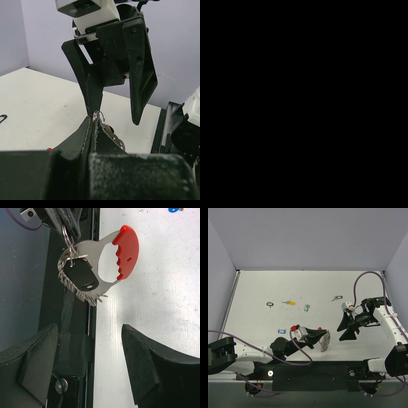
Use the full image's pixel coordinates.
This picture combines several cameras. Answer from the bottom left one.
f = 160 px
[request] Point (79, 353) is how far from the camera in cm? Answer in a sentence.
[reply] Along the camera's viewing axis, point (79, 353) is 35.7 centimeters out.
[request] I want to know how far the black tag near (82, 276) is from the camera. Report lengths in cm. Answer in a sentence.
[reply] As far as I can tell, the black tag near (82, 276) is 14.0 centimeters from the camera.
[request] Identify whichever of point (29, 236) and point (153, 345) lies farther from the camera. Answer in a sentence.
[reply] Of the two, point (29, 236) and point (153, 345), the farther is point (29, 236).
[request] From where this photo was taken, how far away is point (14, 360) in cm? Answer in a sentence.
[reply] In camera coordinates, point (14, 360) has a depth of 6.9 centimeters.
